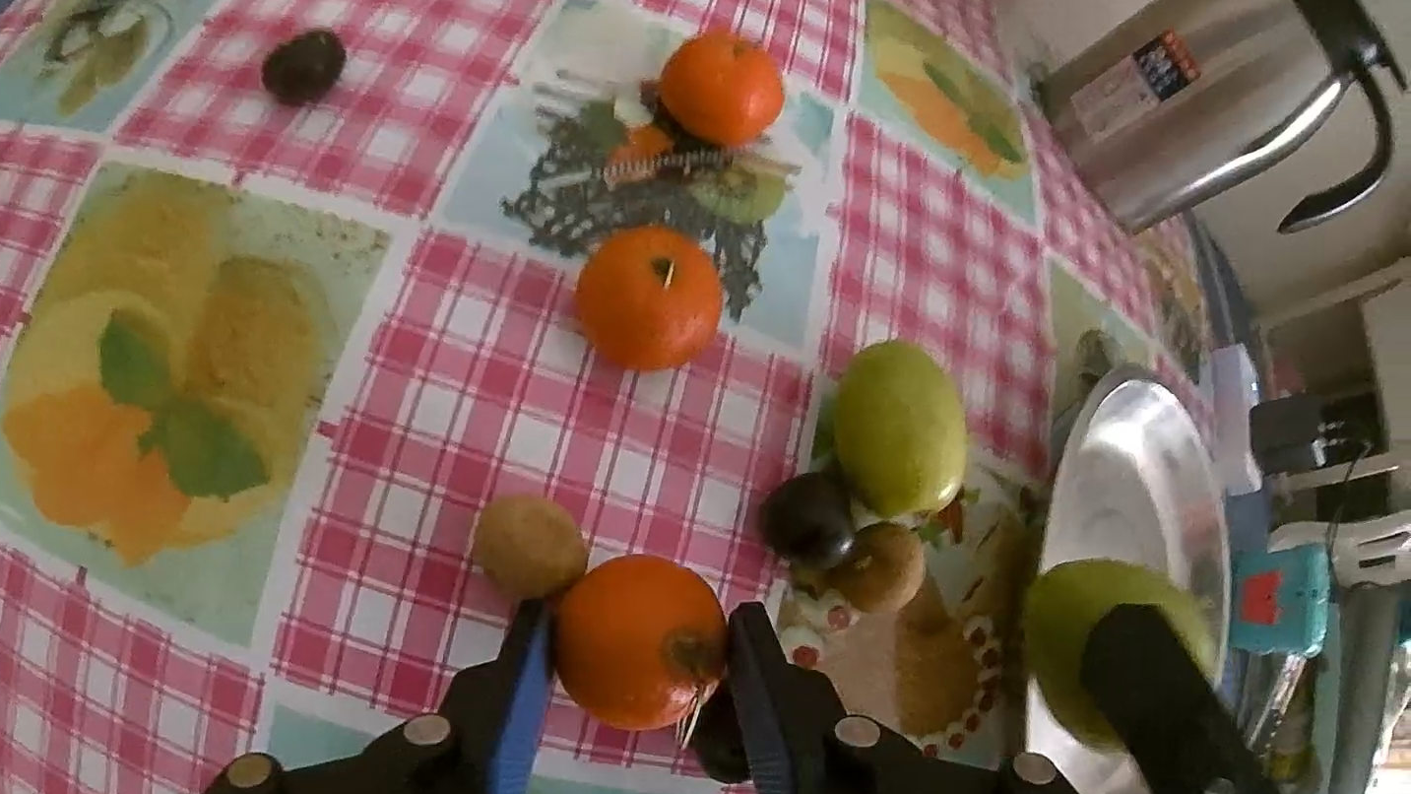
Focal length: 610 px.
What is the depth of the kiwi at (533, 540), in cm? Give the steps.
Real size ≈ 2.3 cm
Endpoints: (490, 580), (566, 511)
Size in the image = √((566 - 490)² + (580 - 511)²) = 103 px
Depth = focal length × real size / size in the image = 610 × 2.3 / 103 = 13.6 cm
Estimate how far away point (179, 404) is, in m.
0.124
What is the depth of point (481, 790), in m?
0.065
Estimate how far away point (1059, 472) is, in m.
0.167
